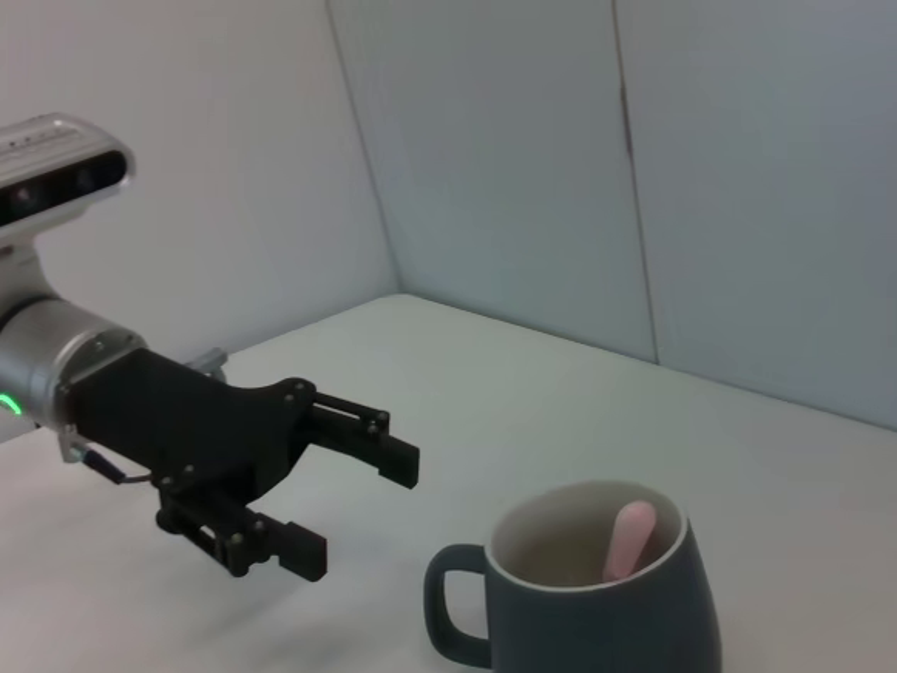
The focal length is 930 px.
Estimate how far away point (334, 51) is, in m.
0.90
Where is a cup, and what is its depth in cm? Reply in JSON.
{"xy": [595, 659], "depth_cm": 33.9}
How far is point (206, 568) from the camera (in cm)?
55.4
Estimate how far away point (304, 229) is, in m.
0.93
